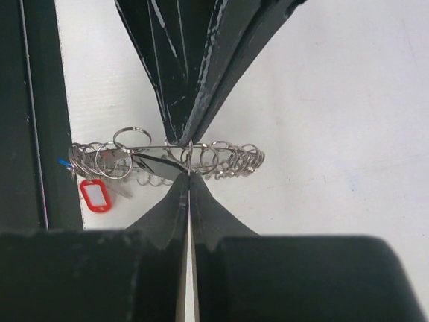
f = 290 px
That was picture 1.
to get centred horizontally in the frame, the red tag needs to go right.
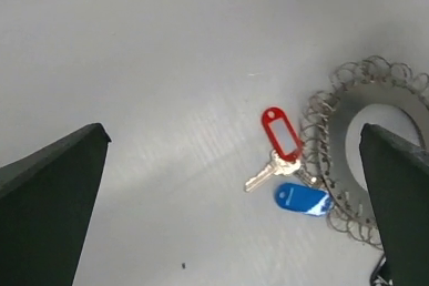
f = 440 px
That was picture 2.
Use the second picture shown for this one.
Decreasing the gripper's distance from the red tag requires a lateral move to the right.
